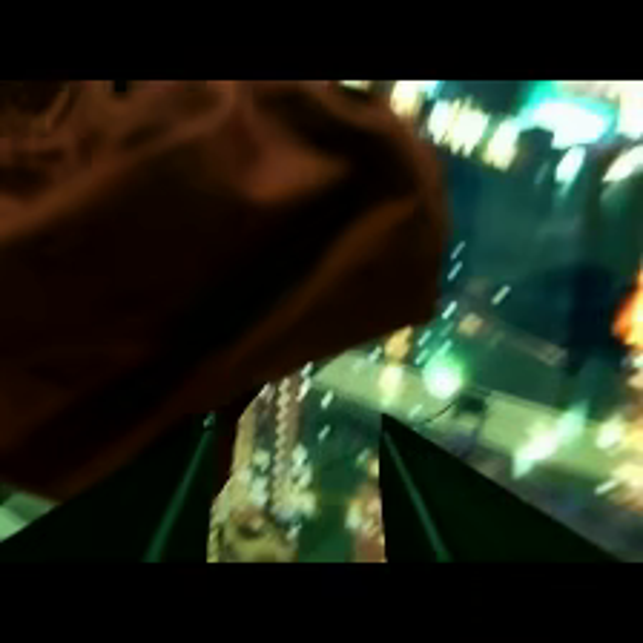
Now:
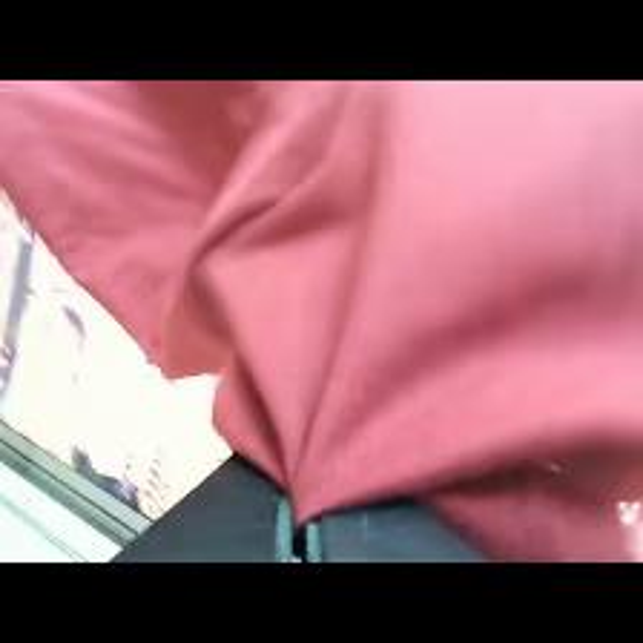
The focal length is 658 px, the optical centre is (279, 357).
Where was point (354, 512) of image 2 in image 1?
on the gripper
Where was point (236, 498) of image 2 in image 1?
on the gripper
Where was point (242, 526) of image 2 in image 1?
on the gripper
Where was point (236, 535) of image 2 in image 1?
on the gripper
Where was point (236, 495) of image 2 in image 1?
on the gripper
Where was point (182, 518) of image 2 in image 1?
on the gripper
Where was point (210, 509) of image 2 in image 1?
on the gripper
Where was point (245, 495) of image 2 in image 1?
on the gripper
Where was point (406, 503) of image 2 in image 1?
on the gripper
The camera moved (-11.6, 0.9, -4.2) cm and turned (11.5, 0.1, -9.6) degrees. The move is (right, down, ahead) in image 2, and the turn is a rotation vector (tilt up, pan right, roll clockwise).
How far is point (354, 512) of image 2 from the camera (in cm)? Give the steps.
Match in image 1: it moves with the camera, so can't triangulate
Depth ≈ 10.8 cm
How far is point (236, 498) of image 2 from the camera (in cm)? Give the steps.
Match in image 1: it moves with the camera, so can't triangulate
Depth ≈ 11.4 cm
